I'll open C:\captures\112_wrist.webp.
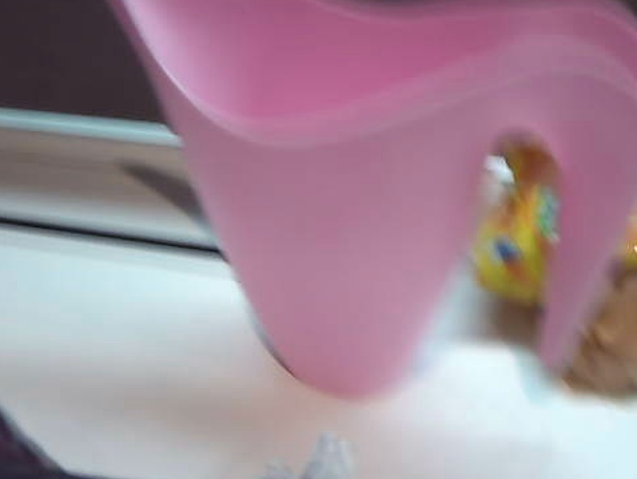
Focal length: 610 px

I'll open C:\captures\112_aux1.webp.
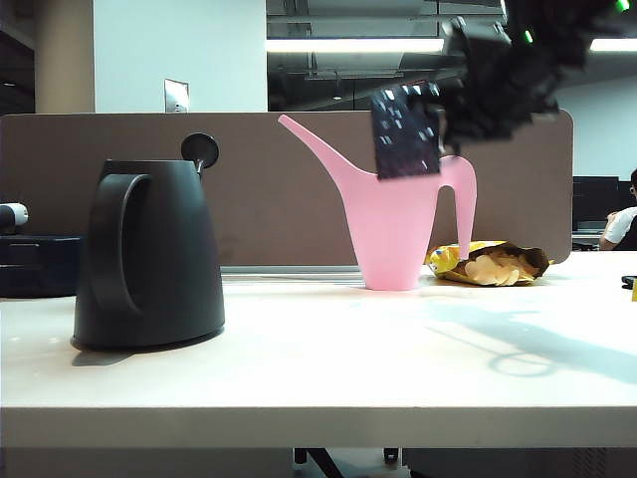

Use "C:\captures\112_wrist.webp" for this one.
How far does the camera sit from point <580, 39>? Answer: Approximately 23.7 cm
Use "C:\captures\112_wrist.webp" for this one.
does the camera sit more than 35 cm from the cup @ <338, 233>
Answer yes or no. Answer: No
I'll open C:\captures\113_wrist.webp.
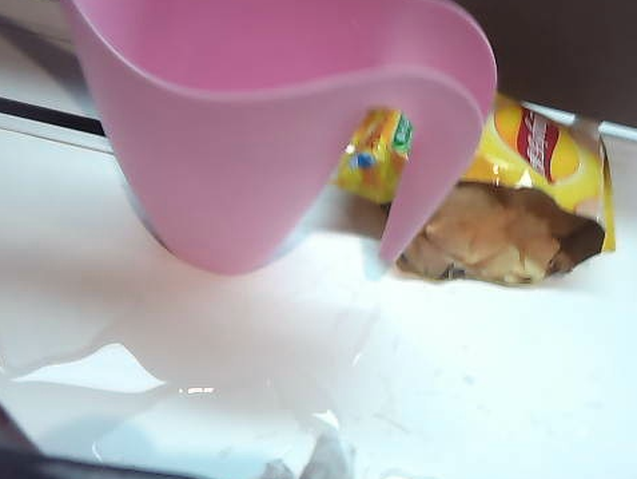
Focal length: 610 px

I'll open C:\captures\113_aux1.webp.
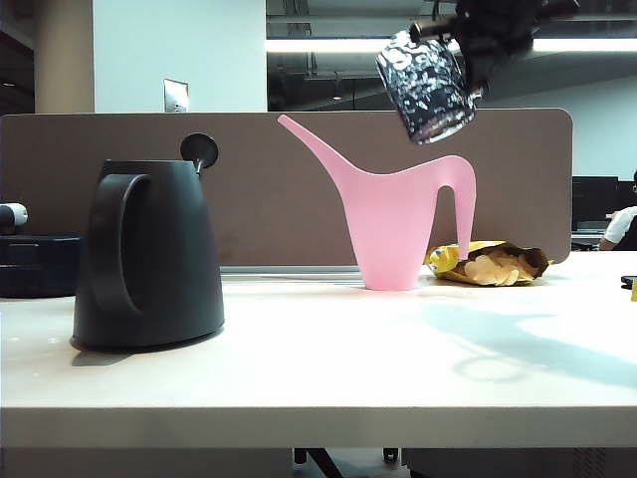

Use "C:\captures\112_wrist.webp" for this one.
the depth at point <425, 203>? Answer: Approximately 22.9 cm
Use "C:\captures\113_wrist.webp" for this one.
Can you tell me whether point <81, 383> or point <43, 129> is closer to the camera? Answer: Point <81, 383>
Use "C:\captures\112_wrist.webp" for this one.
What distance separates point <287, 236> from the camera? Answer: Approximately 25.6 cm
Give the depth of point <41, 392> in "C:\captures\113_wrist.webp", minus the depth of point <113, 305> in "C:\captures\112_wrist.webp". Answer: -6.3 cm
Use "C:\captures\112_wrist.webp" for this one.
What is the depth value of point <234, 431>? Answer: Approximately 34.0 cm
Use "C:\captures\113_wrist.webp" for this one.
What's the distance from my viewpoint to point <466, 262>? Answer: Approximately 44.2 cm
